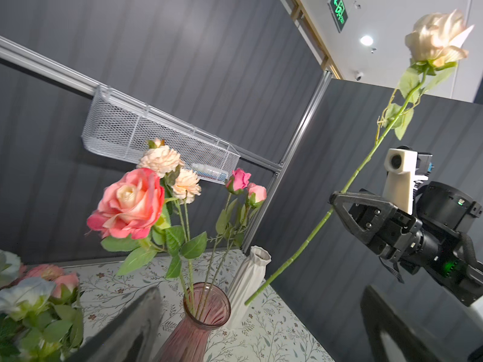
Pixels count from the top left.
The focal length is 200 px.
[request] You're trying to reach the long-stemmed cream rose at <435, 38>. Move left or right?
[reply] Right
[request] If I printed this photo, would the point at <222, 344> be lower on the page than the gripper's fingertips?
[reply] Yes
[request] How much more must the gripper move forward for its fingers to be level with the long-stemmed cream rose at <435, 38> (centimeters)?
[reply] 23.7 centimeters
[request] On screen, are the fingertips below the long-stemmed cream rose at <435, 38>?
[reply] Yes
